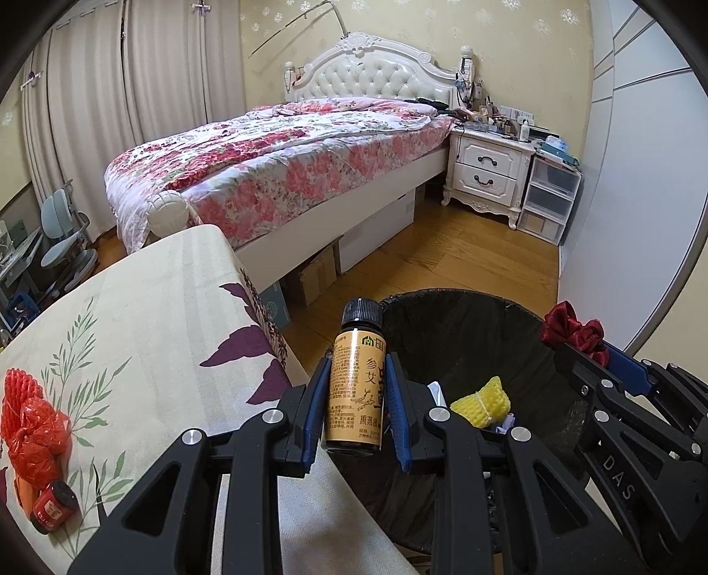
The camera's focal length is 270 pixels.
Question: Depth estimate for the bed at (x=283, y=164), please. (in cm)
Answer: 63.2cm

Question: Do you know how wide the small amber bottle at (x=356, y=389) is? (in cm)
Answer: 2.1cm

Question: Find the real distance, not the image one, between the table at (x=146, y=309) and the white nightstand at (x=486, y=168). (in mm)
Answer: 1721mm

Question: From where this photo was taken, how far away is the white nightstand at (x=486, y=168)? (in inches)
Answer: 53.8in

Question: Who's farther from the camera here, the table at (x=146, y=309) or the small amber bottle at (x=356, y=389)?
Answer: the table

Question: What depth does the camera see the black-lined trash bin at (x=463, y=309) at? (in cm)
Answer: 29.1cm

